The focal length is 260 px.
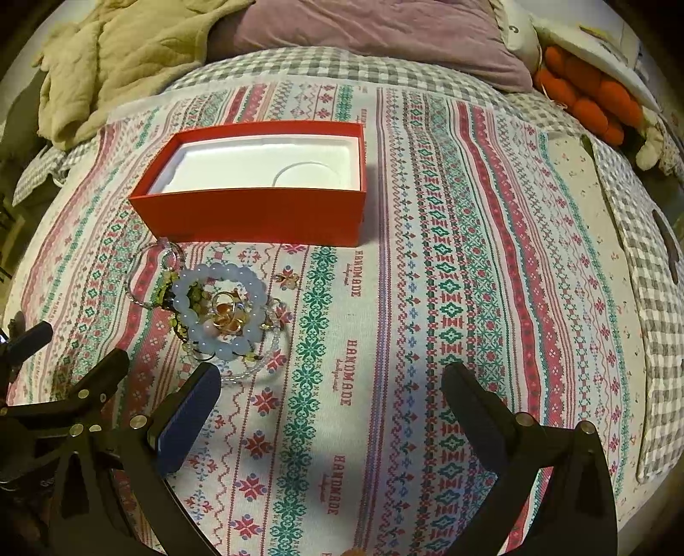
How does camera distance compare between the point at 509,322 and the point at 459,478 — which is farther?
the point at 509,322

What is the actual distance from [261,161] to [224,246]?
0.07 m

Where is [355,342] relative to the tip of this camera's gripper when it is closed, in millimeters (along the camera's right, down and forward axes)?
(12, -4, 33)

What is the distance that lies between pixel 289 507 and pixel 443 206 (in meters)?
0.26

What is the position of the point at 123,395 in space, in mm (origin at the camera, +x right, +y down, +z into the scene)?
(-155, 78, 134)

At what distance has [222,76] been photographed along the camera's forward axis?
30.2 centimetres

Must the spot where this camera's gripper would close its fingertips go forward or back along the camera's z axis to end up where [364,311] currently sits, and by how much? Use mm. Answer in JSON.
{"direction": "forward", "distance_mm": 42}

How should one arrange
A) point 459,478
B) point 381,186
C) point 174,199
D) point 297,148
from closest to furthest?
point 459,478 < point 174,199 < point 297,148 < point 381,186

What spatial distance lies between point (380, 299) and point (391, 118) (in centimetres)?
24.9

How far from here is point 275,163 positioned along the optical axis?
183 mm

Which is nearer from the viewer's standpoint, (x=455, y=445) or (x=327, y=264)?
(x=455, y=445)

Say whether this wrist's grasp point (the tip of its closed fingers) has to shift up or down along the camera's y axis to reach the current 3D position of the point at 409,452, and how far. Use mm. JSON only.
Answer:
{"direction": "down", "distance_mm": 60}

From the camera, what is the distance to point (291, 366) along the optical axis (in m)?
0.15

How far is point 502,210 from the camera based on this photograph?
0.721ft

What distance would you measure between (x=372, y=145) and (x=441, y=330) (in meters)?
0.20

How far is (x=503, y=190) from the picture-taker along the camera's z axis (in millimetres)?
234

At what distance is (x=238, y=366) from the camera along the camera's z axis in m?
0.15

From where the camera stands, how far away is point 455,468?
0.404ft

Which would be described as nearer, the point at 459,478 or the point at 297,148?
the point at 459,478

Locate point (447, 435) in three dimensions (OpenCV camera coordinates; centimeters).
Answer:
(7.0, 9.0, 13.4)

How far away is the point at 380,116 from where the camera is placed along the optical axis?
0.28 meters

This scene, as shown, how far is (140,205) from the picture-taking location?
15.5 centimetres

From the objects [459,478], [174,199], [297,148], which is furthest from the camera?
[297,148]

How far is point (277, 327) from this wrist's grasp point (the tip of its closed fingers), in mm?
54

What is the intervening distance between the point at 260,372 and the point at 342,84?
14.38 inches

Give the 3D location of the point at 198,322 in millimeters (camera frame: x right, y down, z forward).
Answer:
(-90, 21, 156)

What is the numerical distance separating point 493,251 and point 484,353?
92 mm
